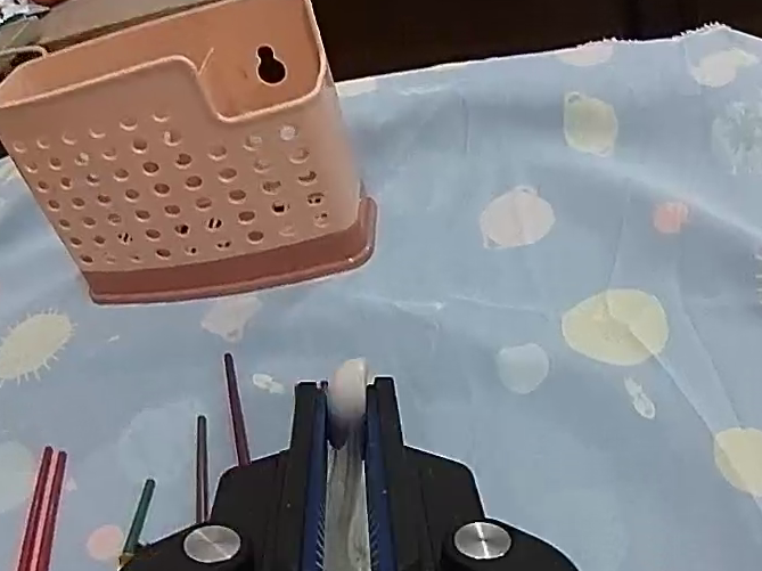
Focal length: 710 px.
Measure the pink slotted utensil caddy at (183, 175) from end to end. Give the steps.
Actual span ≈ 16.1 cm
Opposite edges: (137, 25), (220, 294)
Span in the image = √((220 - 137)² + (294 - 25)²) = 282 px
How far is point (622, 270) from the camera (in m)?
0.34
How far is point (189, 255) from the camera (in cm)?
39.4
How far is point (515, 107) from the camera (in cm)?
42.4
